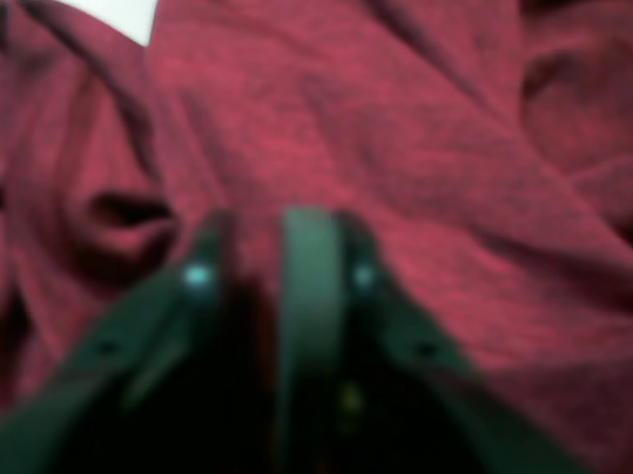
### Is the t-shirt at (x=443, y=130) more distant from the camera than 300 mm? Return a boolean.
false

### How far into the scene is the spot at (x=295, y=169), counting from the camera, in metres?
around 0.138 m

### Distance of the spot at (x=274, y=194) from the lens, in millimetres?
around 131 mm

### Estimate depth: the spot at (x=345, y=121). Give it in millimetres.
around 144 mm

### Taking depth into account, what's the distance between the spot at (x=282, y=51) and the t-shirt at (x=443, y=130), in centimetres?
around 4.3 cm

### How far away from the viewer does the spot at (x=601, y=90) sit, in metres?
around 0.186 m

